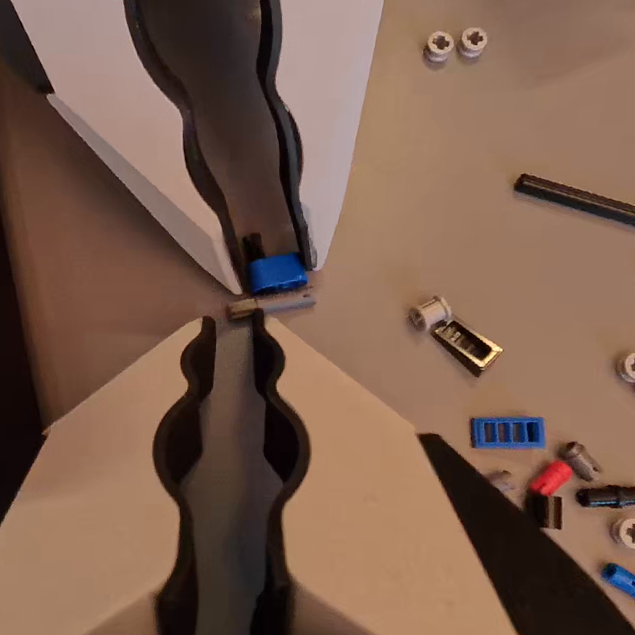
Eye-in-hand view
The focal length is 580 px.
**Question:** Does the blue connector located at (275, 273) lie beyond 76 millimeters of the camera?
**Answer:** yes

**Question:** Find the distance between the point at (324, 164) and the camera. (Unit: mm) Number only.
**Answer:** 134

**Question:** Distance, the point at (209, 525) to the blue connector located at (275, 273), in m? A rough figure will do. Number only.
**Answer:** 0.07

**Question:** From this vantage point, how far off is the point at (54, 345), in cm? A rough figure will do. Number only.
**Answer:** 15

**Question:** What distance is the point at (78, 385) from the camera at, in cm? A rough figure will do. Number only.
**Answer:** 14

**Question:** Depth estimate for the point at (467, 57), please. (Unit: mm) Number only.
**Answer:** 191

